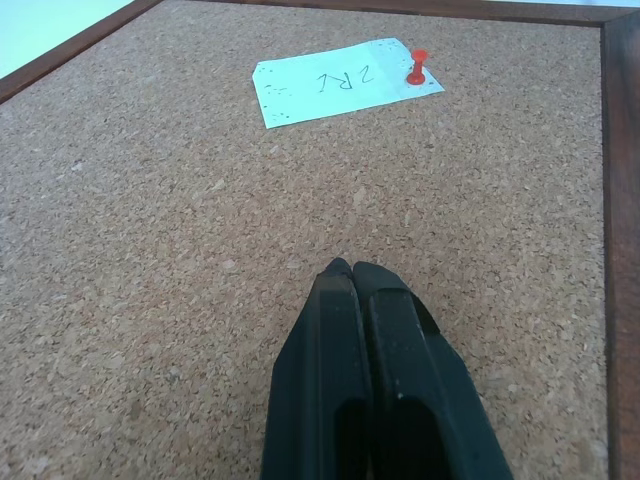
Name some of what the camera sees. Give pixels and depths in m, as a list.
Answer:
- red pushpin (417, 68): 0.165 m
- green note (336, 82): 0.174 m

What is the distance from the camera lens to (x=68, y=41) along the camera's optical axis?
0.750 feet

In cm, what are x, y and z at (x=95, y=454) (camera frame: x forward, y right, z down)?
(8.5, -4.9, 4.7)

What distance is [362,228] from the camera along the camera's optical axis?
0.390ft

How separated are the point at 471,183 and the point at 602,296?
49 millimetres

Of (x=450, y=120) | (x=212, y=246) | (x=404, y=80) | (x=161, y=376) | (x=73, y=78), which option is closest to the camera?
(x=161, y=376)

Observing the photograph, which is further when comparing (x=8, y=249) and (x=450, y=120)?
(x=450, y=120)

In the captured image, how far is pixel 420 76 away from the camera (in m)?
0.17

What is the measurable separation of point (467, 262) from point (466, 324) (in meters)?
0.02

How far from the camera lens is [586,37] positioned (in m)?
0.18

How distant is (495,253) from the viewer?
0.11 metres

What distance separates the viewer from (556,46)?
0.584 feet

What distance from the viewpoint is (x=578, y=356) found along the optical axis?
89 mm

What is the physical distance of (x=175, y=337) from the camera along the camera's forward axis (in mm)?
101

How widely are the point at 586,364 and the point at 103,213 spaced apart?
0.482ft

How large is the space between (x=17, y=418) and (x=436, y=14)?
0.24 meters

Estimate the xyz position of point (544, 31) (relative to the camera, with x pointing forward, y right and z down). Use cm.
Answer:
(18.8, 10.8, -10.2)

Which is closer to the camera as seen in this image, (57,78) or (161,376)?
(161,376)
